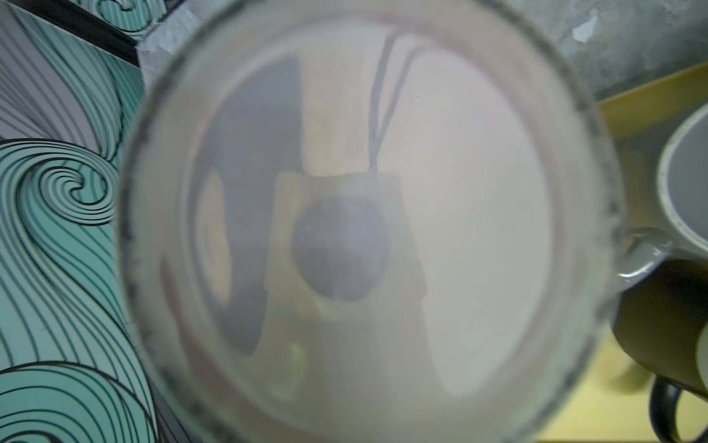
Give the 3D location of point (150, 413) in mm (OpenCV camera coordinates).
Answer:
(-286, 248, 356)

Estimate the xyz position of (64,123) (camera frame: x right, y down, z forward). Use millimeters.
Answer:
(-410, -141, 358)

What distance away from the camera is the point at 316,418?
0.131 m

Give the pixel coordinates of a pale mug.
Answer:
(364, 229)

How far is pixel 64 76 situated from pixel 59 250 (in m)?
0.251

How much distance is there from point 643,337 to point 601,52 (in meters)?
0.217

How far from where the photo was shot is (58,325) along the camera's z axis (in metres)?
0.300

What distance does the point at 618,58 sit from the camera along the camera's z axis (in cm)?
20.9

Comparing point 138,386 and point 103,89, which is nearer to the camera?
point 138,386

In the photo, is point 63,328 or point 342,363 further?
point 63,328

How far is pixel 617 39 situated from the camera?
0.209 metres

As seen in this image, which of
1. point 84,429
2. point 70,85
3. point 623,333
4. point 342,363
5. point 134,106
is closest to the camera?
point 342,363

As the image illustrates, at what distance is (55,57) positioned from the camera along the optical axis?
1.209 ft

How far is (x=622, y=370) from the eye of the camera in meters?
0.209

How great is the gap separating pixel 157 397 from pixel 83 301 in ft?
0.539

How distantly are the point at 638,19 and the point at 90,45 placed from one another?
2.344 feet

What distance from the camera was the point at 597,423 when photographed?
8.47 inches

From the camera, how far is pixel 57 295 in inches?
12.03
